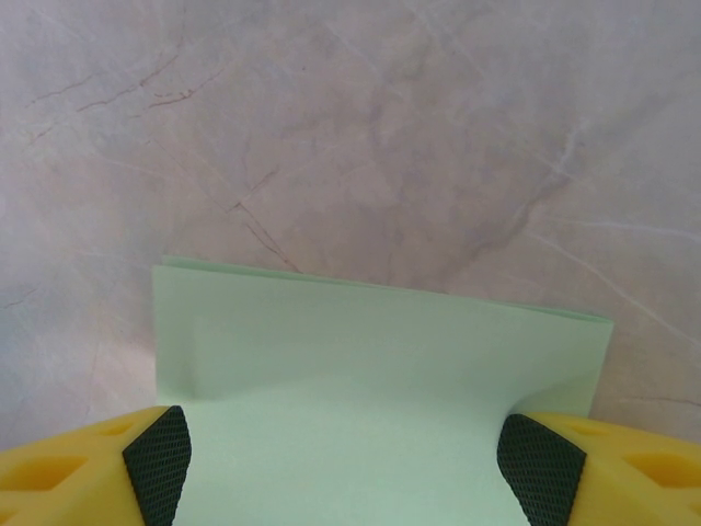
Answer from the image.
- Can you tell me whether the sheet at (371, 351) or the spot at (452, 73) is closer to the camera?
- The spot at (452, 73)
- Work out how far the spot at (674, 403) is from the camera's viewpoint.
- 7.8 centimeters
- From where this photo was taken, how far away is the spot at (400, 201)?
- 8.0 centimeters
- Report the depth value at the spot at (452, 282).
- 8.2 centimeters
- How much is the distance from the spot at (452, 73) to the sheet at (371, 351)?
- 5.6 centimeters
- Please report the distance between the lens and the spot at (457, 365).
- 8.8 centimeters
- What's the distance to the spot at (656, 426) from the camera position?
- 8.0 centimeters
- Depth reading at the spot at (297, 179)?
- 8.4 centimeters
